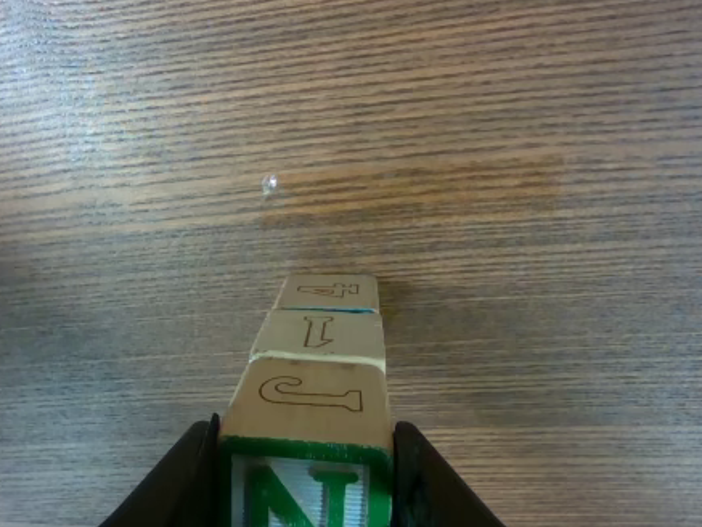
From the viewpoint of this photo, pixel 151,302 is 17.6 cm away.
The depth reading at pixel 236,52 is 15.2 cm.
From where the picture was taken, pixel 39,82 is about 15.6 cm away.
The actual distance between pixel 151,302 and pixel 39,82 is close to 8.0 cm.
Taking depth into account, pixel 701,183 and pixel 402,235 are 8.8 cm apart.
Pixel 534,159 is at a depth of 16.0 cm.
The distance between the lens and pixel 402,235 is 16.7 cm.
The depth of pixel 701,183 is 16.1 cm.
